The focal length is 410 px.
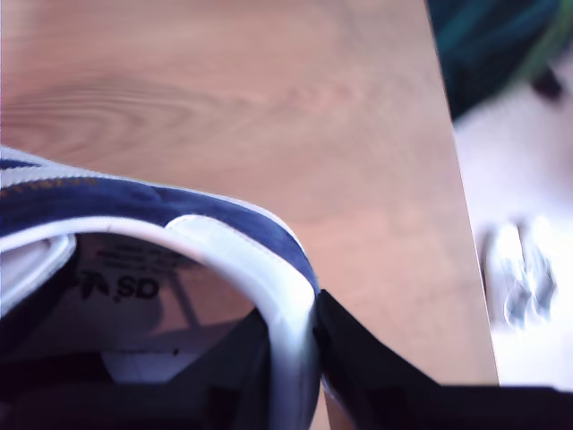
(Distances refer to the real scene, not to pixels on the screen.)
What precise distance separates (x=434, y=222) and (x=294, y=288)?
0.280 metres

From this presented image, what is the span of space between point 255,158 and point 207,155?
0.131 ft

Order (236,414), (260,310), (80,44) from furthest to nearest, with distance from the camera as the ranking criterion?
1. (80,44)
2. (260,310)
3. (236,414)

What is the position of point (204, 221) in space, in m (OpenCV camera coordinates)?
(-0.025, 0.002, 0.119)

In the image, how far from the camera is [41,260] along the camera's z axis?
0.404 feet

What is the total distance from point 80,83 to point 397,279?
12.15 inches

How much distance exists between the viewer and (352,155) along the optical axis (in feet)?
1.157

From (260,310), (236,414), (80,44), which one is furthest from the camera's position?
(80,44)

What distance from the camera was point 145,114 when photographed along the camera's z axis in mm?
332

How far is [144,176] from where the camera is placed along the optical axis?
33.2cm

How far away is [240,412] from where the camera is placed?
0.077 metres

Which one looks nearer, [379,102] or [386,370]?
[386,370]

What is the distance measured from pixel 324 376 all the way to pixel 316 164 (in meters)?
0.255

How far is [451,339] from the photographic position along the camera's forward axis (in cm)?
36.3

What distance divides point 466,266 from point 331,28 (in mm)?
240

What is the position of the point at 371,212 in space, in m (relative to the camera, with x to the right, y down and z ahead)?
(0.069, -0.002, 0.355)

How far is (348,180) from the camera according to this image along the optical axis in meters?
0.353

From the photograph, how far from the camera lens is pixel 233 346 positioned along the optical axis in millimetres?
93

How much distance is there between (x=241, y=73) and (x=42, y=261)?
256 millimetres

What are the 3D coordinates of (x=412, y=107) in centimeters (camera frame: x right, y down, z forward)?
(10.6, -9.4, 35.8)

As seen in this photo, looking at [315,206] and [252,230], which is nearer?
[252,230]

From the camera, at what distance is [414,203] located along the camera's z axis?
1.179 ft
